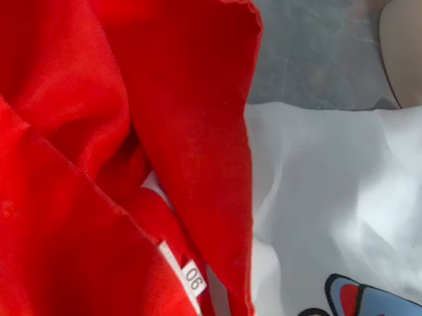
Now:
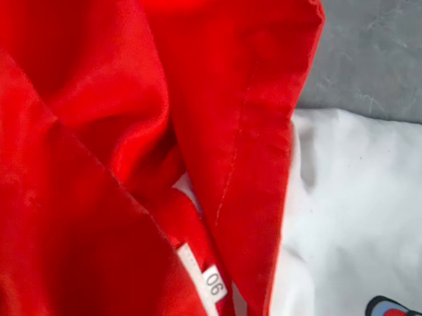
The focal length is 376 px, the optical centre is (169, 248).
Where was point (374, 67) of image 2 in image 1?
[287, 30]
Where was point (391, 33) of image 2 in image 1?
[303, 1]
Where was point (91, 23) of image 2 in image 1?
moved
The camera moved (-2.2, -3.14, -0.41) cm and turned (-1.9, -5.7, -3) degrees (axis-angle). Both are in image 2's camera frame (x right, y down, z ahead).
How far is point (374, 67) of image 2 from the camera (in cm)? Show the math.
Match in image 1: (287, 30)
Lens distortion: small, but non-square pixels can throw off triangulation
Estimated depth ≈ 24.8 cm
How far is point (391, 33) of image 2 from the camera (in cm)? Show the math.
Match in image 1: (303, 1)
Lens distortion: small, but non-square pixels can throw off triangulation
Estimated depth ≈ 26.4 cm
